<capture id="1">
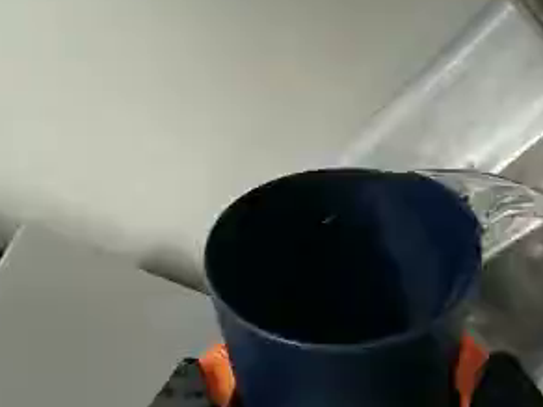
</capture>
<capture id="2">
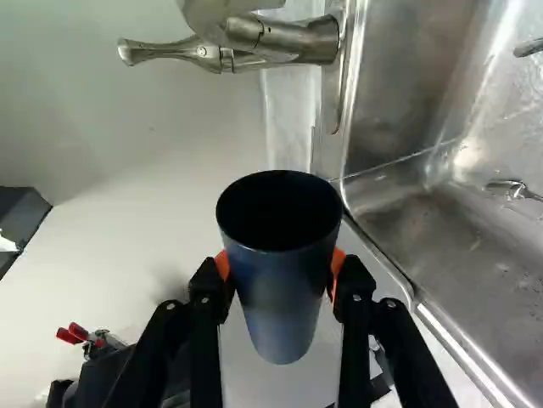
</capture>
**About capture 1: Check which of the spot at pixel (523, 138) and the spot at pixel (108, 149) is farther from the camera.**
The spot at pixel (108, 149).

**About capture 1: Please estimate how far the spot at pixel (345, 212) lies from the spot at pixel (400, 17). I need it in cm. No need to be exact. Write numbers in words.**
Thirty-one centimetres.

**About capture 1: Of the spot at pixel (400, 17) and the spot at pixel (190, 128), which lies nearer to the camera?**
The spot at pixel (400, 17).

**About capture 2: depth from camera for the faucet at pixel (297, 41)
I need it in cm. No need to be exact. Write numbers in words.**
Twenty-four centimetres.

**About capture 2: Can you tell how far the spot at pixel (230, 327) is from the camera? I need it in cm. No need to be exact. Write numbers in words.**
Forty-six centimetres.

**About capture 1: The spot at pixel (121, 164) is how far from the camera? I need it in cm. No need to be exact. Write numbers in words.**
Fifty-four centimetres.

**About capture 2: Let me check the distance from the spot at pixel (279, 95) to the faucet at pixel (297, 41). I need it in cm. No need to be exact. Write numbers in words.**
Fourteen centimetres.

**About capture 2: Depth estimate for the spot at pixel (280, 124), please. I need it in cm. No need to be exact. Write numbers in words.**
Forty-one centimetres.

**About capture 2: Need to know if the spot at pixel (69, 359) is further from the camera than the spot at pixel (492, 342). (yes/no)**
Yes.

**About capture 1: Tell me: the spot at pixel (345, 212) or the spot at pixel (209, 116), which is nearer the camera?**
The spot at pixel (345, 212).

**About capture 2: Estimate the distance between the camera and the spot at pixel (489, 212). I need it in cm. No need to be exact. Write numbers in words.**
Thirty-three centimetres.

